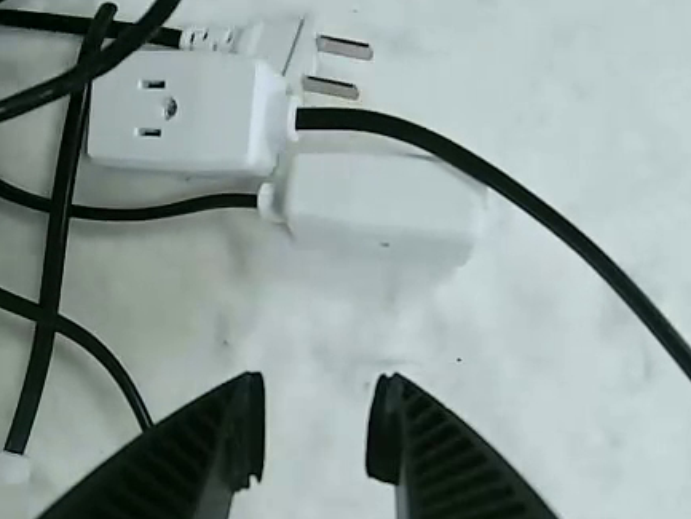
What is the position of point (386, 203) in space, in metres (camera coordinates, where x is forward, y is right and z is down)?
(0.172, 0.010, -0.013)

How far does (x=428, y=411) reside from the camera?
0.125m

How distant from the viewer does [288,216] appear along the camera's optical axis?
175 millimetres

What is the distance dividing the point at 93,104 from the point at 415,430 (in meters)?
0.122

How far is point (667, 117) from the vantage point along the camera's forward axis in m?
0.202

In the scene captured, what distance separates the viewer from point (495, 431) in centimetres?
19.2

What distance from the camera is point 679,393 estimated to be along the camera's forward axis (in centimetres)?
19.3

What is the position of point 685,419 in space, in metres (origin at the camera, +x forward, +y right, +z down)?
(0.192, 0.089, 0.042)

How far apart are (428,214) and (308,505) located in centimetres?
8.4

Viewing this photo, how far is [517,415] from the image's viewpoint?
0.193 meters

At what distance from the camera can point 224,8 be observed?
0.681 feet

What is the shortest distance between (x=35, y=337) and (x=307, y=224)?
0.081m

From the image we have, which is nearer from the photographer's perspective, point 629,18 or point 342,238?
point 342,238

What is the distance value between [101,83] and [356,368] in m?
0.100

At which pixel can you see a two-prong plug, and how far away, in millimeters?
(302, 50), 205 millimeters

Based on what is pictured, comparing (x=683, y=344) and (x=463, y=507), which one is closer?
(x=463, y=507)

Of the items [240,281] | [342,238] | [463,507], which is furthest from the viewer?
[240,281]

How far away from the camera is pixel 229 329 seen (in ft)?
0.646

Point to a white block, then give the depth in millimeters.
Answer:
(371, 209), 172 millimeters
